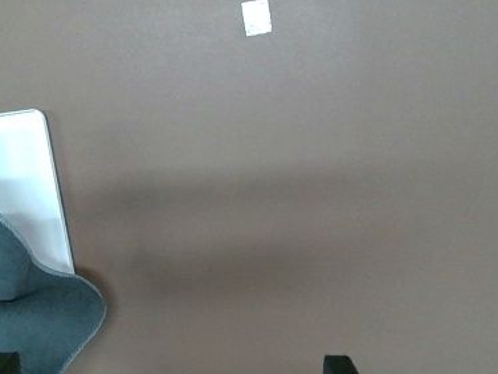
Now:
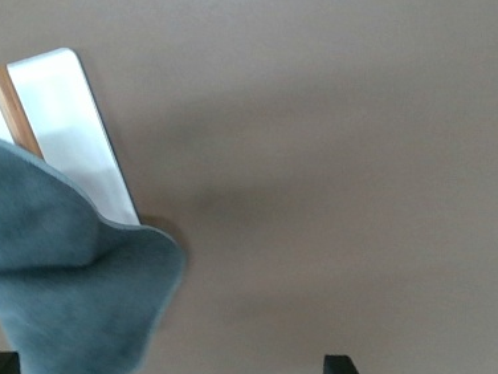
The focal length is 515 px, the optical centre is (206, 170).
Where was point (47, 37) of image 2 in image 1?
[22, 97]
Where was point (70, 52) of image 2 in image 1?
[39, 113]
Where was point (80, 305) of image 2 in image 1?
out of view
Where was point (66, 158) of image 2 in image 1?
[16, 203]
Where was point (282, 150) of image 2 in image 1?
[211, 228]
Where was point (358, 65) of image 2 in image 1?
[286, 164]
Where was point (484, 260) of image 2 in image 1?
[384, 359]
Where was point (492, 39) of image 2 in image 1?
[404, 160]
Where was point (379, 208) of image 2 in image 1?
[292, 295]
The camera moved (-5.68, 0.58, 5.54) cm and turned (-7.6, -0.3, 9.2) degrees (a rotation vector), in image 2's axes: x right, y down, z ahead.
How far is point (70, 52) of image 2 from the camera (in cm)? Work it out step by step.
In image 1: (39, 113)
Lens distortion: small
Corrected for the turn = (39, 113) rotated by (7.6, 0.3, -9.2) degrees = (26, 71)
Shift in x = 26 - 70 = -44 px
Pixels from centre = 26 - 206 = -180 px
Depth = (focal length * move right - pixels from centre * move ahead) / shift = (515 * (-5.68) - (-180) * 5.54) / (-44) = (-2925.2 - (-997.2)) / (-44) = -1928 / (-44) = 43.8 cm
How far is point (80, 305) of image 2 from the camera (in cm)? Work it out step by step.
In image 1: out of view, so can't triangulate
Depth by eye ≈ 35.7 cm
